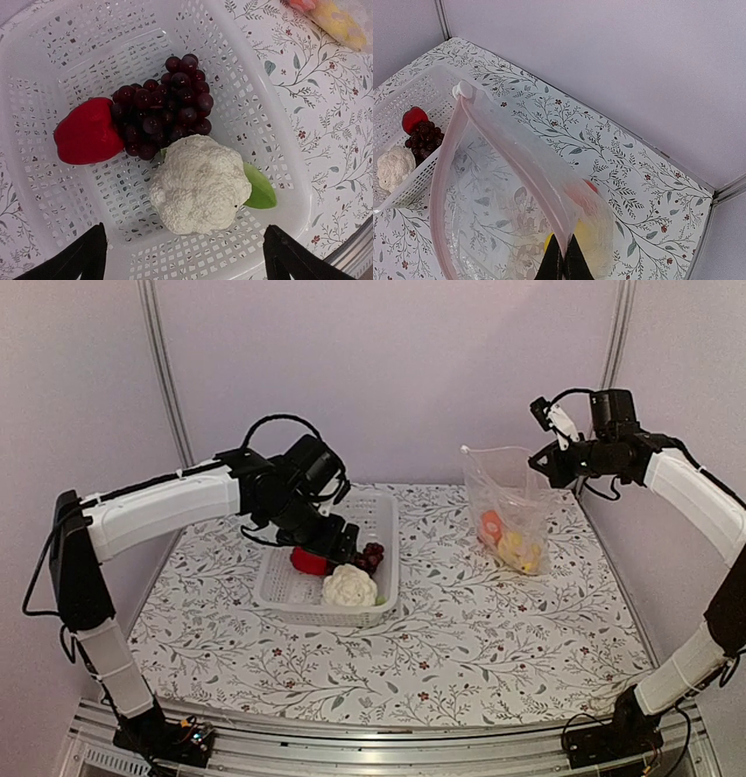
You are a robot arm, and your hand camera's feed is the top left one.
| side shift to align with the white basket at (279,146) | right by 0.087m |
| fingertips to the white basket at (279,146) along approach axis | 0.087m |
